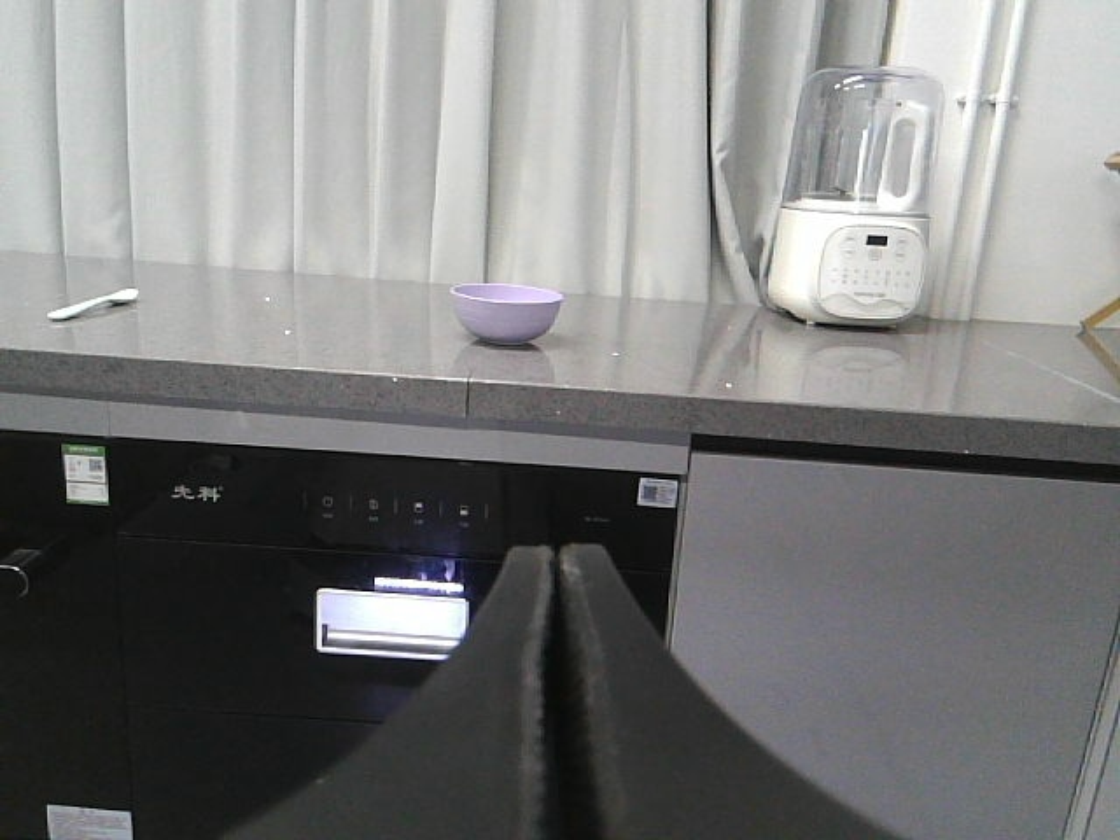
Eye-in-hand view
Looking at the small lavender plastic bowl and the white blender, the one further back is the white blender.
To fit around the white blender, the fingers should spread 22.1 cm.
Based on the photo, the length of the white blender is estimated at 36.7 cm.
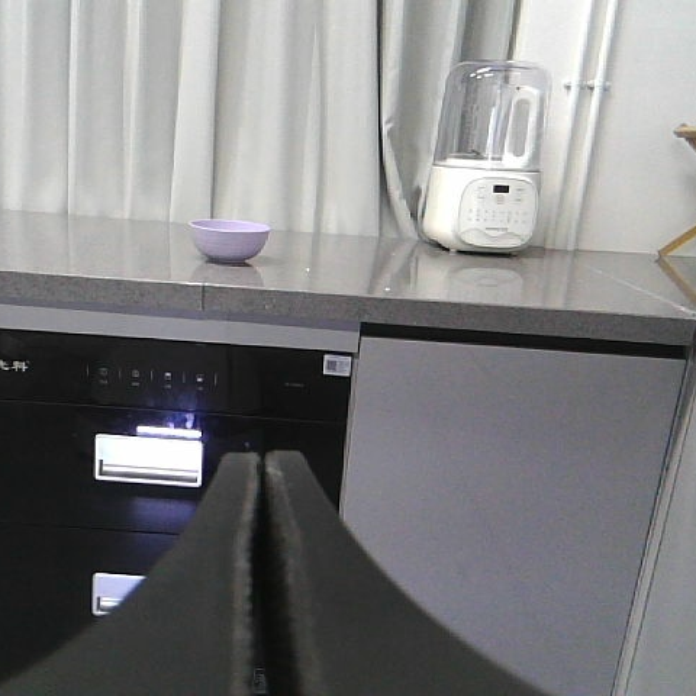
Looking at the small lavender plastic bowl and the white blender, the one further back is the white blender.
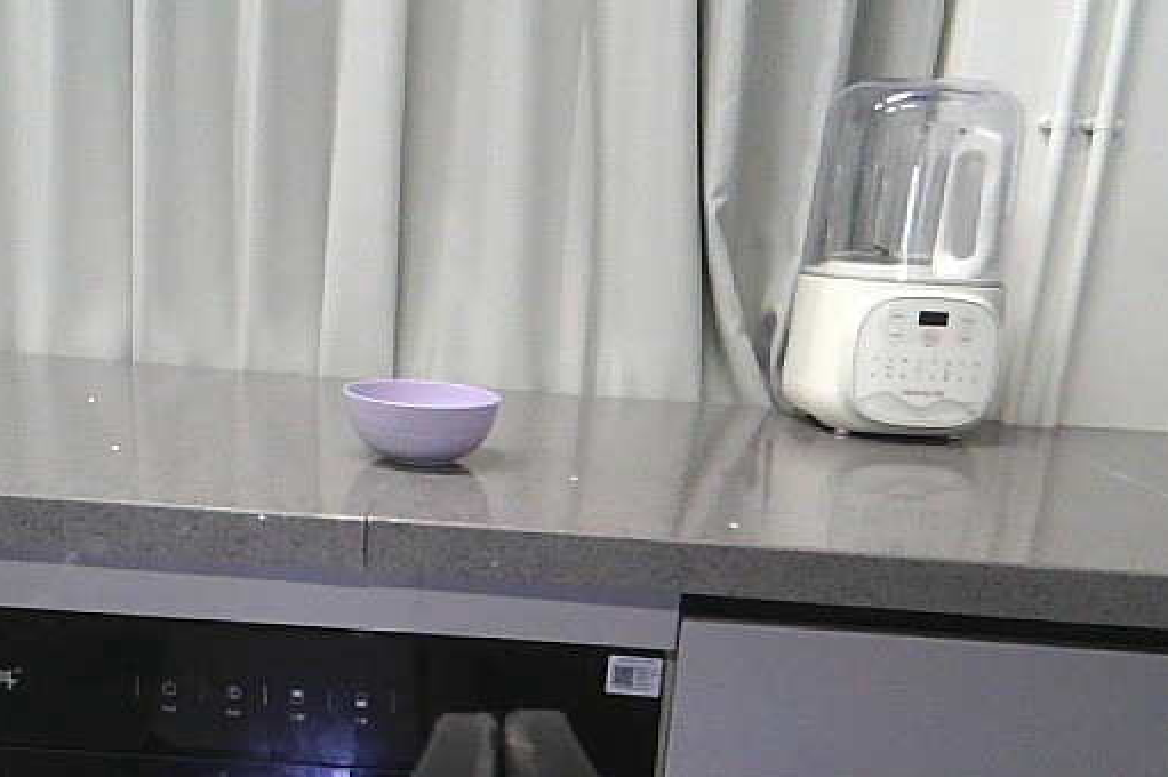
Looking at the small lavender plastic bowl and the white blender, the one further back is the white blender.
